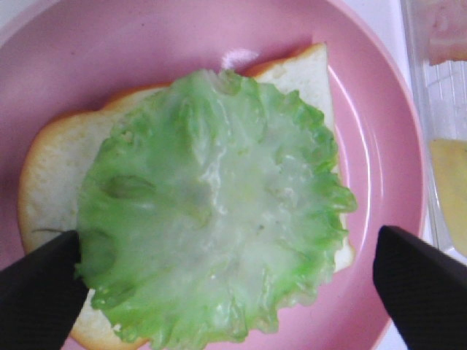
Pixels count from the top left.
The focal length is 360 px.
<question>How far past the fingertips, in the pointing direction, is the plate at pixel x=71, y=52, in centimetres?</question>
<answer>3.1 centimetres</answer>
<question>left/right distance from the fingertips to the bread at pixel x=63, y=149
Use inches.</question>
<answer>left: 2.2 inches</answer>
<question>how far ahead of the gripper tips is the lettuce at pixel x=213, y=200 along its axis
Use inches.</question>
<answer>0.7 inches</answer>
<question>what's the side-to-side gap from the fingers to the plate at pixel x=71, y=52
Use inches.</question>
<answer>left: 2.2 inches</answer>
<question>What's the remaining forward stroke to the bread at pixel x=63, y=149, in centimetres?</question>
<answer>1.3 centimetres</answer>
